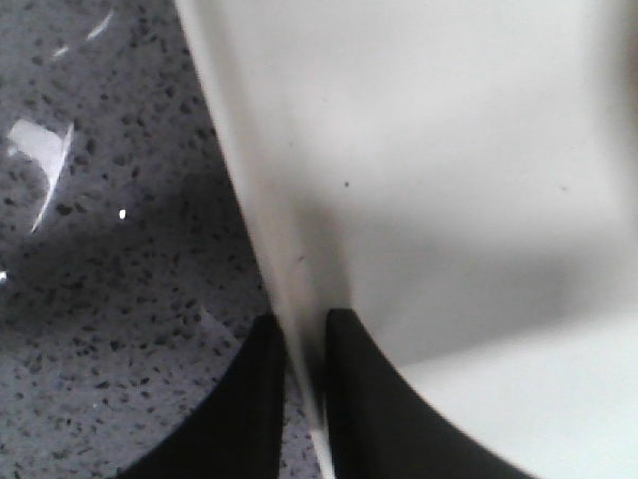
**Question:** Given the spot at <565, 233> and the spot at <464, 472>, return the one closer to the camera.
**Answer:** The spot at <464, 472>

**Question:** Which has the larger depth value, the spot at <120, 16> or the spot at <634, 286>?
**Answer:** The spot at <634, 286>

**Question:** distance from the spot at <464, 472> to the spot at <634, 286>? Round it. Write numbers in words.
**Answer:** Nine centimetres

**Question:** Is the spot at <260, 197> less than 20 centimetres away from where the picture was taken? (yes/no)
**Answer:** Yes

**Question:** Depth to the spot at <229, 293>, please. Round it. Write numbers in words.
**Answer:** Thirteen centimetres

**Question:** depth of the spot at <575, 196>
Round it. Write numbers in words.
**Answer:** Thirteen centimetres

